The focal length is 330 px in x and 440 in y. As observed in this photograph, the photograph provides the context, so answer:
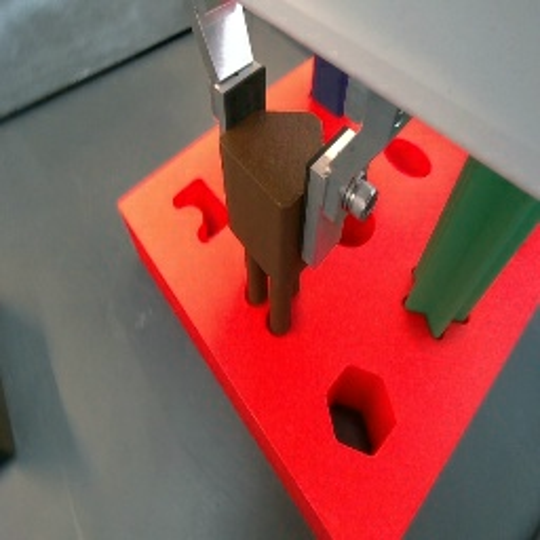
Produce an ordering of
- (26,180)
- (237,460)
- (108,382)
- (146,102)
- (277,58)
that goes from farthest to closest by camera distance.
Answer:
1. (277,58)
2. (146,102)
3. (26,180)
4. (108,382)
5. (237,460)

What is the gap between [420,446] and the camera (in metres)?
0.163

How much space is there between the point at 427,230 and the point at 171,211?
175mm

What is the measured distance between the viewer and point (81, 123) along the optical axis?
35.6cm

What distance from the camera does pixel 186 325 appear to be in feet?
0.750

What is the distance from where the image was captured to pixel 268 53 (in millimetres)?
401

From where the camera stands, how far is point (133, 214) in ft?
0.762

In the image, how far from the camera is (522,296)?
196 mm

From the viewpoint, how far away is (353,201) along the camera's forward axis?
0.363ft

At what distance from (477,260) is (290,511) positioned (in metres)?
0.147

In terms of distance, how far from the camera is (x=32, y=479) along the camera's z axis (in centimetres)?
20.7

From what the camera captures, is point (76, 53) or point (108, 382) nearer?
point (108, 382)

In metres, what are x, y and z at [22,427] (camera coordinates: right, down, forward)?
(-0.164, 0.080, 0.221)

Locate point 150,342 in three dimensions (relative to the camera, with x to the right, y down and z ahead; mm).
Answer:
(-84, 41, 245)

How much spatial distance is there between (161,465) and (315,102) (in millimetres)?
238

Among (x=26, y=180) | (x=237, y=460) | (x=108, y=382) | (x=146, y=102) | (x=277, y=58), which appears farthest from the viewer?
(x=277, y=58)

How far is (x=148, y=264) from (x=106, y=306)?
4.5 centimetres

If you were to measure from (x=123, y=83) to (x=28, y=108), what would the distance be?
10.6cm

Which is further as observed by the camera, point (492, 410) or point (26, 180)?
point (26, 180)

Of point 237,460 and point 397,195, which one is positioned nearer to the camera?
point 237,460

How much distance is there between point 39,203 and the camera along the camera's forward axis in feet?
1.011

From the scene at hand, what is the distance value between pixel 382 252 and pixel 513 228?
0.088 m

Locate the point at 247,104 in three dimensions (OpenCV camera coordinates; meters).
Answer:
(-0.007, -0.055, 0.145)
